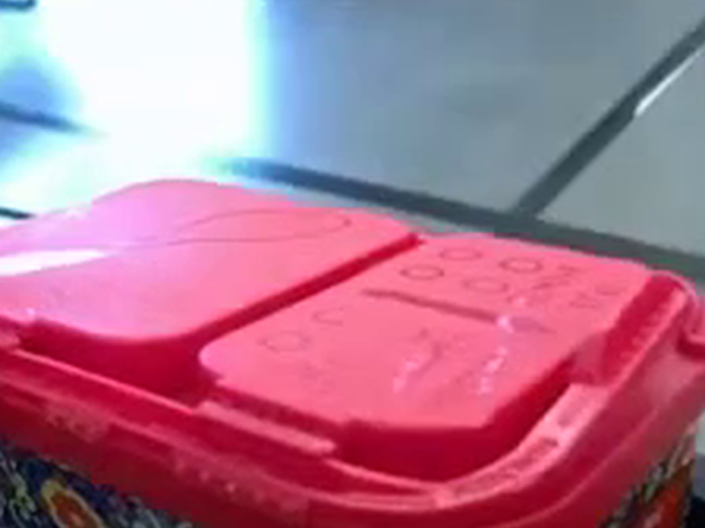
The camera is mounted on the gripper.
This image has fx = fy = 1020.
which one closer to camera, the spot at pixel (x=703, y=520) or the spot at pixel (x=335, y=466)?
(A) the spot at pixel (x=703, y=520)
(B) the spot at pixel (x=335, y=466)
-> B
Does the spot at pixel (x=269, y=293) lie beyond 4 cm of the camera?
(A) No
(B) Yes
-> B
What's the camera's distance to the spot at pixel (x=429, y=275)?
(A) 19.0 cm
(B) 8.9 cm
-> B
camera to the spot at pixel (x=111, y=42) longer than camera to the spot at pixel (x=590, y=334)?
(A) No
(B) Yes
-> B
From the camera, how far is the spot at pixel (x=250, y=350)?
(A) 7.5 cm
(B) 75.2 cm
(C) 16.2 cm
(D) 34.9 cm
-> A
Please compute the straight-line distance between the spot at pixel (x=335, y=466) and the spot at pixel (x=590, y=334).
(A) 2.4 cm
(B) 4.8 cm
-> A
